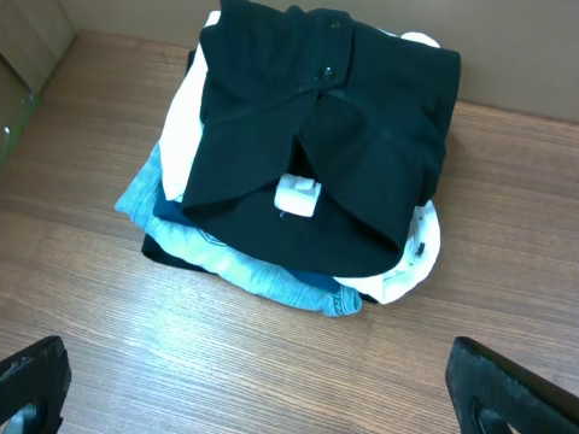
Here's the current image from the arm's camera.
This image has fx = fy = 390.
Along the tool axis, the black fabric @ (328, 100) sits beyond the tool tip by 202 mm.
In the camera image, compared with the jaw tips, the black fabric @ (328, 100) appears higher.
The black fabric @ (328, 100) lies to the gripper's right.
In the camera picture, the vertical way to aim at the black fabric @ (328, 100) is up.
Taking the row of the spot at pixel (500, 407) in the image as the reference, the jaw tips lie above it.
